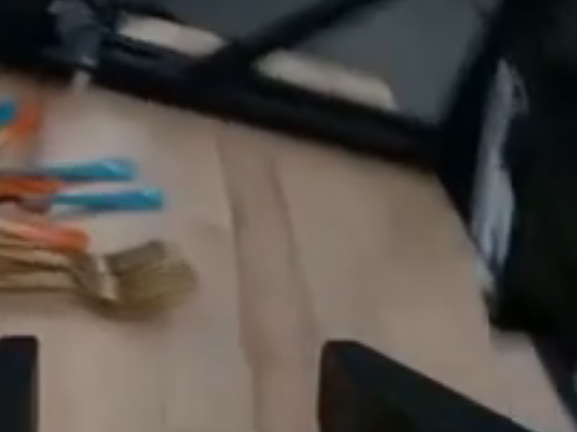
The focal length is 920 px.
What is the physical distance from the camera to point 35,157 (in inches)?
23.17

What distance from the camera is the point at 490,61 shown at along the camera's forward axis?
29.13 inches

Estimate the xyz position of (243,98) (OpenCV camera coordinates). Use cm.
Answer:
(-4.0, -9.4, 74.9)

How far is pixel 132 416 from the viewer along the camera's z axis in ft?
1.40

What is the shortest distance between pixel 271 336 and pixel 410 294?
133 millimetres

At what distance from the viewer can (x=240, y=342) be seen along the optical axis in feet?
1.66

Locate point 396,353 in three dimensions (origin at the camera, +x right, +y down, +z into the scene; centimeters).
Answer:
(5.9, 8.1, 55.6)

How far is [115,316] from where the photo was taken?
1.583 feet

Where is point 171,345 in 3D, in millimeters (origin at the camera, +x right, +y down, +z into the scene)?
(-63, 68, 482)

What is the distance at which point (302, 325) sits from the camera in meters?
0.54

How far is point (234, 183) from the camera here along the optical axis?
25.96 inches

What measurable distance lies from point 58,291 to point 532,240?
0.29m

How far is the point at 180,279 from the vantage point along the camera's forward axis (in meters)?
0.52

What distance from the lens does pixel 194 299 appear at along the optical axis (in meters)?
0.52
